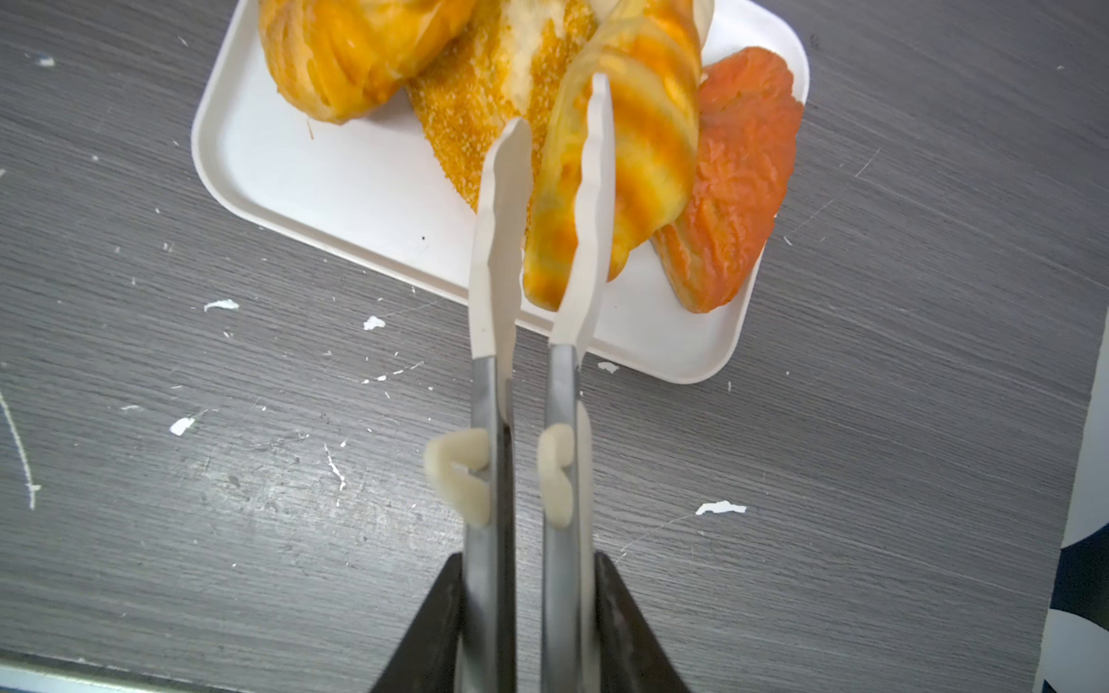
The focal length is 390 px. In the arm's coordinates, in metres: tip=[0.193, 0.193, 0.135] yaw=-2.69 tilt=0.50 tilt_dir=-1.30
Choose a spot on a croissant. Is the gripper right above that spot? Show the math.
Croissant: at (636, 168)
Going straight down, the gripper lands at: (525, 571)
Gap right in the picture ≈ 0.050 m
Gap up in the picture ≈ 0.118 m
Picture right, in the arm's axes = (cos(yaw), sin(yaw)) = (cos(-2.69), sin(-2.69)) = (-0.900, -0.436)
Picture up, in the arm's axes = (-sin(yaw), cos(yaw)) = (0.436, -0.900)
Move = gap right × picture right + gap up × picture up = 0.050 × (-0.900, -0.436) + 0.118 × (0.436, -0.900) = (0.006, -0.128) m
New position = tip + move = (0.193, 0.193) + (0.006, -0.128) = (0.199, 0.065) m
Length of the move = √(0.006² + (-0.128)²) = 0.128 m
Lined up (within 0.02 m)? 0.128 ≥ 0.02, so no
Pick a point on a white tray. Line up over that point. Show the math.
White tray: at (313, 180)
Going straight down, the gripper lands at: (525, 571)
Gap right in the picture ≈ -0.101 m
Gap up in the picture ≈ 0.138 m
Picture right, in the arm's axes = (cos(yaw), sin(yaw)) = (cos(-2.69), sin(-2.69)) = (-0.900, -0.436)
Picture up, in the arm's axes = (-sin(yaw), cos(yaw)) = (0.436, -0.900)
Move = gap right × picture right + gap up × picture up = -0.101 × (-0.900, -0.436) + 0.138 × (0.436, -0.900) = (0.151, -0.080) m
New position = tip + move = (0.193, 0.193) + (0.151, -0.080) = (0.344, 0.113) m
Length of the move = √(0.151² + (-0.080)²) = 0.171 m
Lined up to begin with (within 0.02 m)? 0.171 ≥ 0.02, so no
